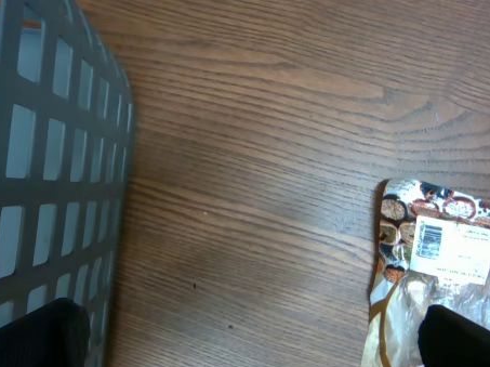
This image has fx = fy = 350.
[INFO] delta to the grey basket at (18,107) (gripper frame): 0.088 m left, 0.044 m up and 0.064 m forward
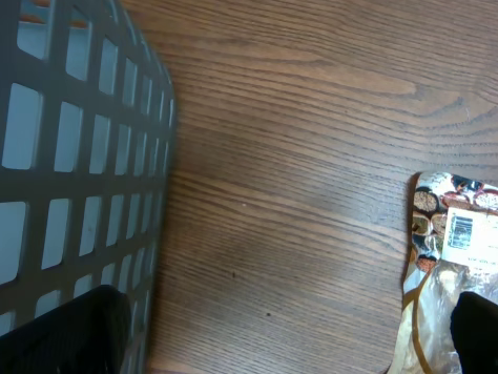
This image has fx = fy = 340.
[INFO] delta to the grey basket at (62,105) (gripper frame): 0.082 m left, 0.044 m up and 0.053 m forward
